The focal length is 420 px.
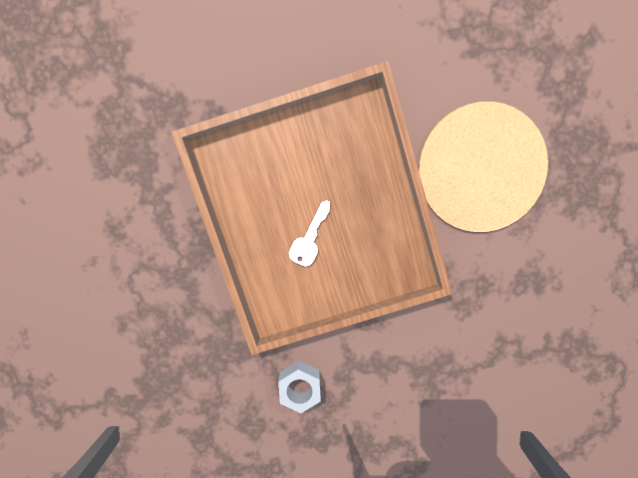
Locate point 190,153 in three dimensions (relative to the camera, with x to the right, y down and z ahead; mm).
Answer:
(-94, -63, 310)

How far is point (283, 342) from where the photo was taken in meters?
0.324

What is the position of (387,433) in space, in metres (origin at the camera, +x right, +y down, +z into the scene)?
(0.058, 0.164, 0.357)

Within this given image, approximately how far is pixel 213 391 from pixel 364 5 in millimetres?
321

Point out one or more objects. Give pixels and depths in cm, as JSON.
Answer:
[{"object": "tray", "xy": [281, 191], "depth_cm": 32.1}, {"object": "nut", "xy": [299, 397], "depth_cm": 34.2}, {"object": "key", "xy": [307, 242], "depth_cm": 32.4}, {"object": "coaster", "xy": [482, 166], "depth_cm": 31.9}]

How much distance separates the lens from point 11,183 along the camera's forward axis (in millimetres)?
322

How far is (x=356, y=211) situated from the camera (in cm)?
32.4

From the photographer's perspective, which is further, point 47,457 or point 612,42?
point 47,457

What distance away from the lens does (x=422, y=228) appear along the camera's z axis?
0.326 metres

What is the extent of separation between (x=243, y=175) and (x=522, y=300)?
0.242 meters

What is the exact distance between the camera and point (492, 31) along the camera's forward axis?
1.010 ft

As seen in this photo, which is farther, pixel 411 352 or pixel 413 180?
pixel 411 352

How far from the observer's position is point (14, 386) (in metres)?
0.347

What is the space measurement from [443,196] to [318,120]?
110 millimetres

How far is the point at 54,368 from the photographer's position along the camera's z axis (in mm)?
345

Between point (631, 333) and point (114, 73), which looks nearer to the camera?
point (114, 73)

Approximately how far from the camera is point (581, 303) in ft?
1.117

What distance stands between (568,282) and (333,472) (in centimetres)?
25.1
